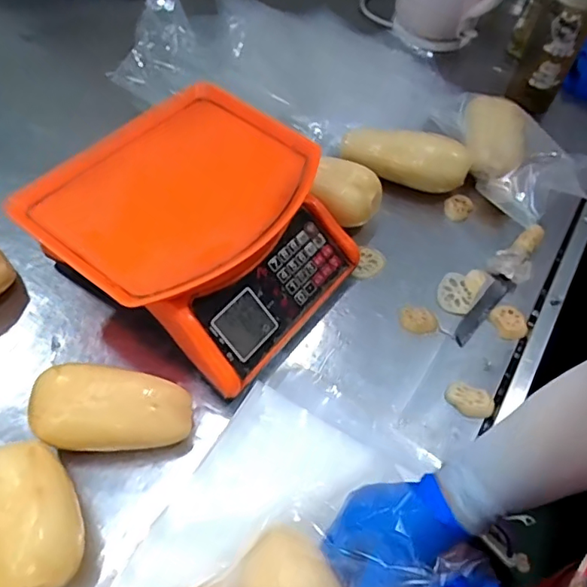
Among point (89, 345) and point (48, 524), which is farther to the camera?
point (89, 345)

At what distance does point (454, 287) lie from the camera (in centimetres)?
64.3

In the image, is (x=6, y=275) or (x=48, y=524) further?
(x=6, y=275)

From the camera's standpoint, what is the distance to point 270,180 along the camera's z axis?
58.5 cm

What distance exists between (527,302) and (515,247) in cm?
6.8

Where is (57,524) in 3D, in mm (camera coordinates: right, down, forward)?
(-186, 182, 423)

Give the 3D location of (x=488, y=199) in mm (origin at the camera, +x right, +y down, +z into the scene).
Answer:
(251, -121, 691)

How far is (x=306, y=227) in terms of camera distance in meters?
0.609

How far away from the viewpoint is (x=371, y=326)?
0.621m

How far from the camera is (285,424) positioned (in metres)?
0.530

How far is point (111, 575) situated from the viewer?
0.459 m

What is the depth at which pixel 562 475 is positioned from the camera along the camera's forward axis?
0.398m

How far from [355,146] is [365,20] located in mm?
424

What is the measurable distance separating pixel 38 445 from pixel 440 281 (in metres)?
0.467

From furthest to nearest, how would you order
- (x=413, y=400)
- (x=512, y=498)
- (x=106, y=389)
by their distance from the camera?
(x=413, y=400) > (x=106, y=389) > (x=512, y=498)

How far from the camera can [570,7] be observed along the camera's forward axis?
74.8 cm

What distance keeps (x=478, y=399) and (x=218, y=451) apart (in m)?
0.273

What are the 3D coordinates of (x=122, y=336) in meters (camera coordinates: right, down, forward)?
(-0.191, 0.048, 0.600)

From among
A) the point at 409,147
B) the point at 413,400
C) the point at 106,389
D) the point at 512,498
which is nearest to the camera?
the point at 512,498

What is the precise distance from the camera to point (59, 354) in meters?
0.567

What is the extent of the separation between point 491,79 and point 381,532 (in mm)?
838

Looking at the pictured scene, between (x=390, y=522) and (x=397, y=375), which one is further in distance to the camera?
(x=397, y=375)

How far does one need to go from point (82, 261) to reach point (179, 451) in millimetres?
206
